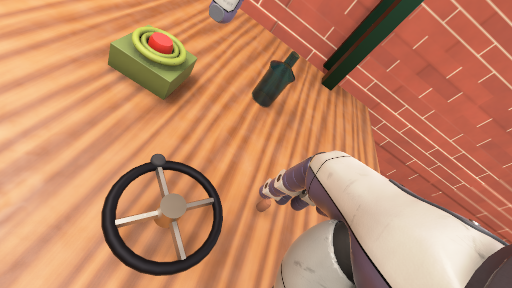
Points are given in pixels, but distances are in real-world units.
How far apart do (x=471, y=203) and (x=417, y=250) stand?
2172 mm

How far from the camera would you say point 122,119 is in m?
0.472

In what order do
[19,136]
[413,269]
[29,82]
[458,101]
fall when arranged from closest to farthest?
[413,269], [19,136], [29,82], [458,101]

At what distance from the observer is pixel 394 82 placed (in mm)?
1250

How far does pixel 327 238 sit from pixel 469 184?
200.5 centimetres

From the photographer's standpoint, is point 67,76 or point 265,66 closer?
point 67,76

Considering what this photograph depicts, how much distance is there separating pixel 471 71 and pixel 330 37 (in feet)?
2.240

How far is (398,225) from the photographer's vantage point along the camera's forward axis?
72 millimetres

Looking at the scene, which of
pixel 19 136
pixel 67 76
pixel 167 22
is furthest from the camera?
pixel 167 22

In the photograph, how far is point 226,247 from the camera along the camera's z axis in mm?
436

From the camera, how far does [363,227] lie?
0.264 ft

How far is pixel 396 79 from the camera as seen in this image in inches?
48.72

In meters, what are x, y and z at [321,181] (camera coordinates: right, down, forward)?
(0.032, 0.018, 0.117)

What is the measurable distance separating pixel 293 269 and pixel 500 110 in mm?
1676

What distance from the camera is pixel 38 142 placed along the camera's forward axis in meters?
0.373

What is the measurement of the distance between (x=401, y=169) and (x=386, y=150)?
0.662 ft

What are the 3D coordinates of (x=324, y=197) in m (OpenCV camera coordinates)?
(0.032, 0.025, 0.110)

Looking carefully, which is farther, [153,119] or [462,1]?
[462,1]

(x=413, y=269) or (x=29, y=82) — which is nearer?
(x=413, y=269)

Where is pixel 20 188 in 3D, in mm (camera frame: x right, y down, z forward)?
(-328, 62, 330)

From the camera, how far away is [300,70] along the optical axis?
107.5cm

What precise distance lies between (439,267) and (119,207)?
16.67 inches

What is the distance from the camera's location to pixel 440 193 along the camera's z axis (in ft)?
5.415
